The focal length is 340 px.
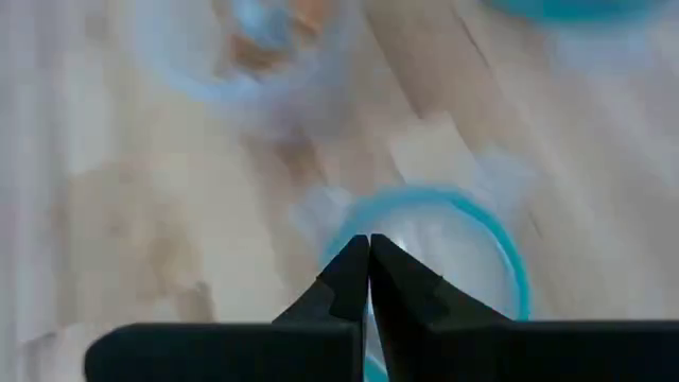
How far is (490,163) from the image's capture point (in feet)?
0.681

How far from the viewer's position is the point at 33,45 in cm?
30.2

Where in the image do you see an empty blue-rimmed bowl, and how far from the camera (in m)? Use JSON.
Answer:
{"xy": [451, 239], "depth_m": 0.198}

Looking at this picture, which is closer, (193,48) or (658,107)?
(658,107)

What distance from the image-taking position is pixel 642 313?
0.567 ft

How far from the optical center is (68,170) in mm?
256

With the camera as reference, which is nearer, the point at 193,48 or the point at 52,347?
the point at 52,347

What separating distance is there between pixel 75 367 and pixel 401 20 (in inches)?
12.33

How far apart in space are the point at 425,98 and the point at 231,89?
139mm

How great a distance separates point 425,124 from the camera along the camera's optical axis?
0.221m

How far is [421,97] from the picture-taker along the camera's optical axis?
0.747 ft

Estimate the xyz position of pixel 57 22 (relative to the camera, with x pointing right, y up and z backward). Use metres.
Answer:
(-0.251, 0.151, -0.306)

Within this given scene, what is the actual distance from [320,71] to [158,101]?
12.7cm

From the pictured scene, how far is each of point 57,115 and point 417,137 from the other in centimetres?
28.2

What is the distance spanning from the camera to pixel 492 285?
0.188 metres

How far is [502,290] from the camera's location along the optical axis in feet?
0.611

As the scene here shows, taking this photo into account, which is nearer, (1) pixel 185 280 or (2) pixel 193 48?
(1) pixel 185 280

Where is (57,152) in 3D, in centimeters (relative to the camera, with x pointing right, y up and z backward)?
(-21.6, 3.0, -26.3)
